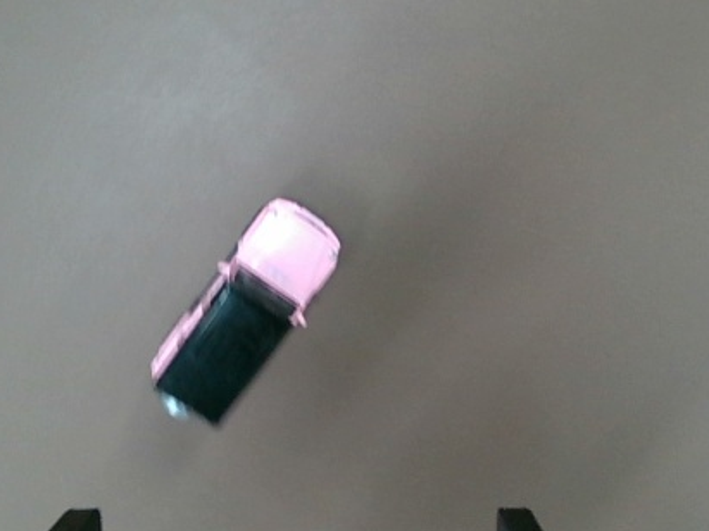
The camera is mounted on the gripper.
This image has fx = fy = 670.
Is the camera more than 20 in away from the spot at (19, 261)?
No.

camera to the spot at (661, 21) distance pls
15.8 in.

How much distance separates the camera from the spot at (144, 324)?
15.3 in.

From where this photo was taken, how far away is the spot at (556, 342)?
16.7 in.

Compute the depth of the spot at (316, 231) in camera coordinates.
14.6 in.

What distance is there between the spot at (144, 324) and the spot at (19, 261)?
3.0 in.

At what distance from the camera does the spot at (395, 112) appear?
15.3 in.

